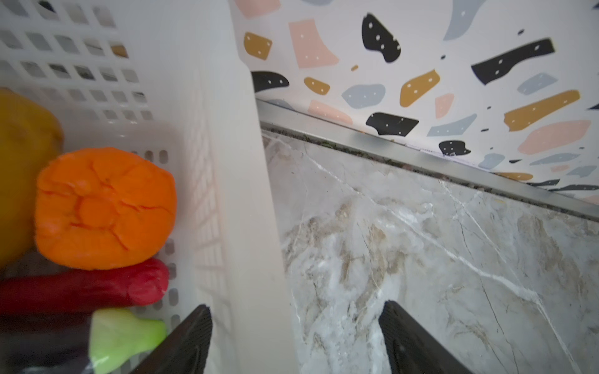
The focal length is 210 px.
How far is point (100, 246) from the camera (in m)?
0.094
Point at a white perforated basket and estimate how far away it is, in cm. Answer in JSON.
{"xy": [136, 70], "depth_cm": 12.0}
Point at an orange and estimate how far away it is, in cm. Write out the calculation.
Position in the image: (107, 196)
Endpoints: (105, 148), (105, 269)
Size in the image = 269 - 148 = 121 px
Real size ~ 5.5 cm
Depth = focal length * real size / size in the image = 210 * 5.5 / 121 = 9.5 cm
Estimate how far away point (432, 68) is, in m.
0.171
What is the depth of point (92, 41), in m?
0.108
